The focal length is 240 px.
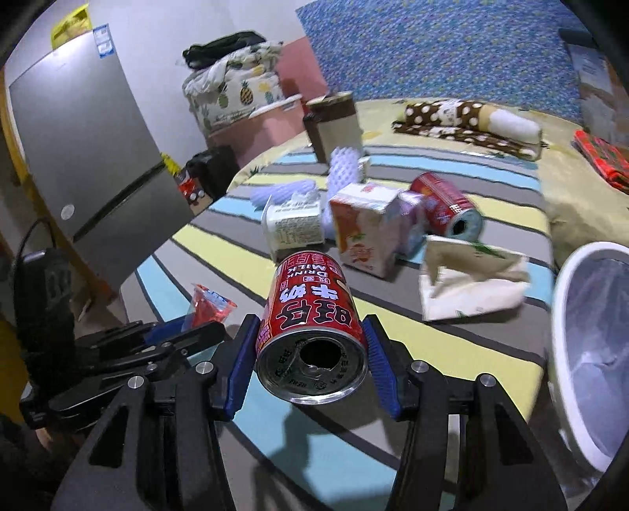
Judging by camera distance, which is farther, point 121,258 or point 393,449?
point 121,258

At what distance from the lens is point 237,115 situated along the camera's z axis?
1.026 metres

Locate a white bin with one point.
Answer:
[590,346]

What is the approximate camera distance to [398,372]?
7.3 cm

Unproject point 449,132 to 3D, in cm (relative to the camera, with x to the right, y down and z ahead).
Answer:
(44.0, -39.7, 57.5)

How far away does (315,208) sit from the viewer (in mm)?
248

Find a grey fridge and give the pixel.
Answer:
(86, 177)

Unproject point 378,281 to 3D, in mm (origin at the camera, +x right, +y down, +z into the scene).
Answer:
(64, 18, 212)

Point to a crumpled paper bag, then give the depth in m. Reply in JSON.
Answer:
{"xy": [471, 286], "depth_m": 0.155}

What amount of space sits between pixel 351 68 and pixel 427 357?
5.329 feet

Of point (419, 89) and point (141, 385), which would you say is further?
point (419, 89)

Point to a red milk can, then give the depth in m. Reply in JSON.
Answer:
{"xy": [312, 326], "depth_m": 0.089}

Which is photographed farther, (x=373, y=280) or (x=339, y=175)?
(x=339, y=175)

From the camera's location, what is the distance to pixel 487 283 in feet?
0.484

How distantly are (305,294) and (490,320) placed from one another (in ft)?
0.493

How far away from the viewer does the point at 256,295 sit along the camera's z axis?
24.8 centimetres

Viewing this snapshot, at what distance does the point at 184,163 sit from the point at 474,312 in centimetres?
156.9

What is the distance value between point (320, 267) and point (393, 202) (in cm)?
9.2

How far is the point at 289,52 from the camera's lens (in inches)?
48.46

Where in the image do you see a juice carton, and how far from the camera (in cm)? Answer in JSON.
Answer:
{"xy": [362, 232], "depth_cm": 19.7}

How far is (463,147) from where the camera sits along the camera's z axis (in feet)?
1.720

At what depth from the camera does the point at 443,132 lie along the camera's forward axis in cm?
58.9
